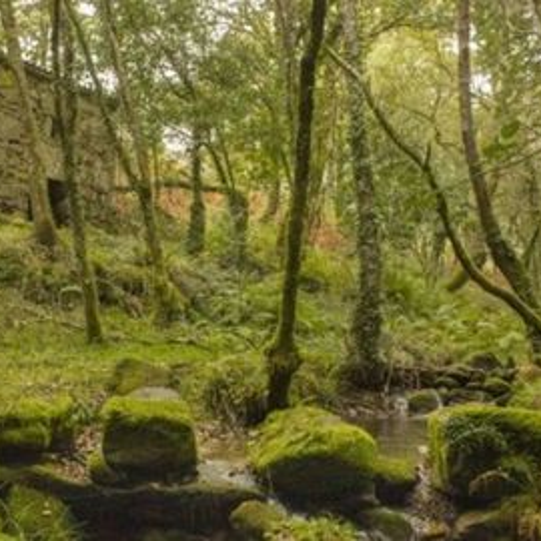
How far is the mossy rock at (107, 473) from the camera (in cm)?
650.4
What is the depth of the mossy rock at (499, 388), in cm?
1031.2
